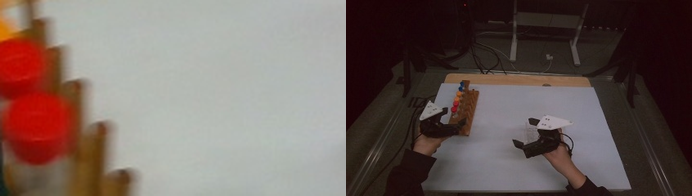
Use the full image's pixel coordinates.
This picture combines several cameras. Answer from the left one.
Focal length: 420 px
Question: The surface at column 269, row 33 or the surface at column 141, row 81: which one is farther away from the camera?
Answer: surface at column 269, row 33

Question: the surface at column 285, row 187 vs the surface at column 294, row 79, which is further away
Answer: surface at column 294, row 79

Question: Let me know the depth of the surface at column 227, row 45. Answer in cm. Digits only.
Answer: 37.0

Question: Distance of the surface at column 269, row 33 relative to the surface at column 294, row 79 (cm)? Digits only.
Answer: 6.1

